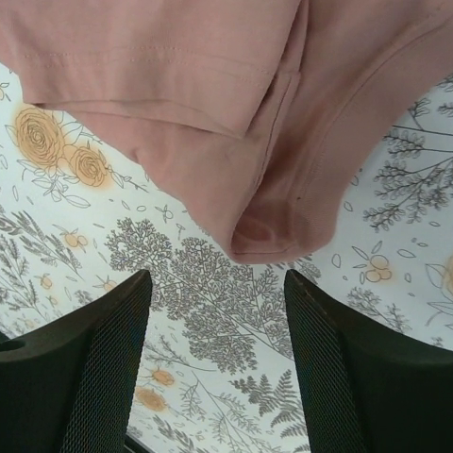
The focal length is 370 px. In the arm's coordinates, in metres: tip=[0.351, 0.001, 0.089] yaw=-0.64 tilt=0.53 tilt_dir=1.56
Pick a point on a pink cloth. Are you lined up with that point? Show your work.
Pink cloth: at (252, 106)
Going straight down, the gripper lands at: (254, 221)
Gap right in the image ~ 0.000 m
Gap up in the image ~ 0.061 m
Image right, in the arm's axes = (cos(yaw), sin(yaw)) = (cos(-0.64), sin(-0.64)) = (0.802, -0.597)
Image up, in the arm's axes = (-sin(yaw), cos(yaw)) = (0.597, 0.802)
Move = gap right * image right + gap up * image up = 0.000 * (0.802, -0.597) + 0.061 * (0.597, 0.802) = (0.036, 0.049) m
Goal = tip + move = (0.351, 0.001) + (0.036, 0.049) = (0.387, 0.050) m
Distance to move = sqrt(0.036**2 + 0.049**2) = 0.061 m
Lined up (within 0.02 m)? 0.061 >= 0.02, so no
